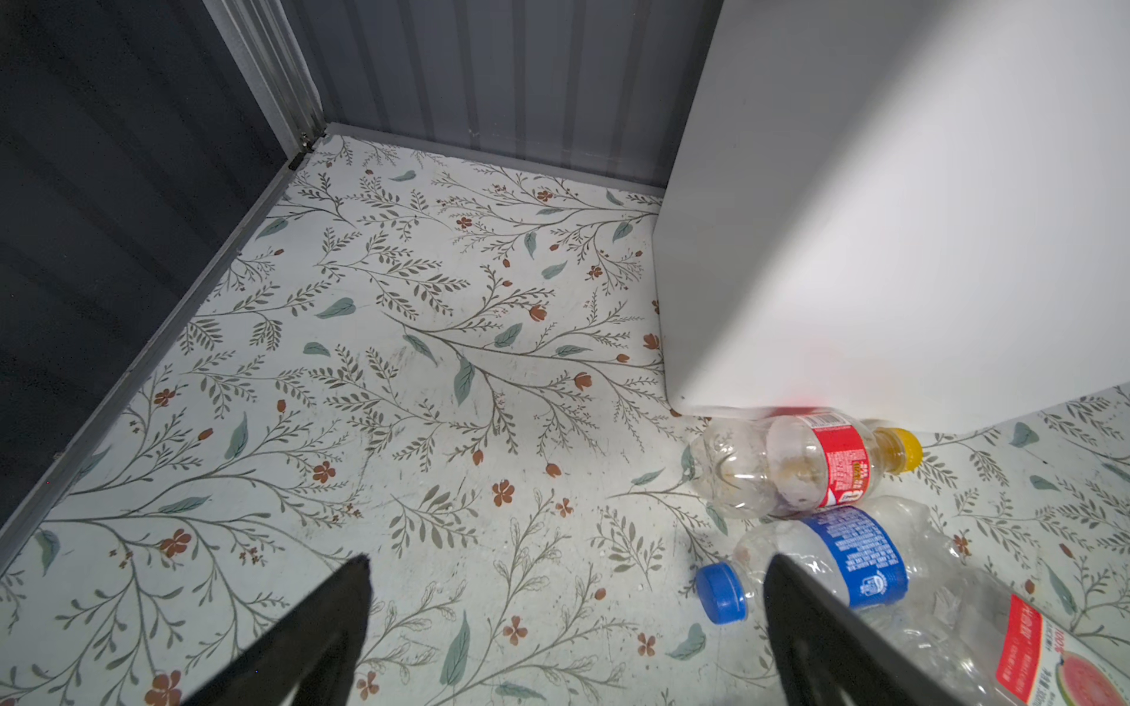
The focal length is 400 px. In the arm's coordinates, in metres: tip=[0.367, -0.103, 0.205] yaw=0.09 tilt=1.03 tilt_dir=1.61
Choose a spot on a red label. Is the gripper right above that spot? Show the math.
Red label: at (1018, 668)
Spot straight below the gripper: (537, 606)
Gap right in the image ≈ 0.270 m
Gap up in the image ≈ -0.030 m
Image right, in the arm's axes = (cos(yaw), sin(yaw)) = (cos(0.09), sin(0.09)) = (0.996, 0.090)
Image up, in the arm's axes = (-sin(yaw), cos(yaw)) = (-0.090, 0.996)
Move = gap right × image right + gap up × image up = 0.270 × (0.996, 0.090) + (-0.030) × (-0.090, 0.996) = (0.272, -0.006) m
Target = tip + move = (0.367, -0.103) + (0.272, -0.006) = (0.639, -0.109) m
Distance to move = √(0.272² + (-0.006)²) = 0.272 m
Lined up (within 0.02 m)? 0.272 ≥ 0.02, so no
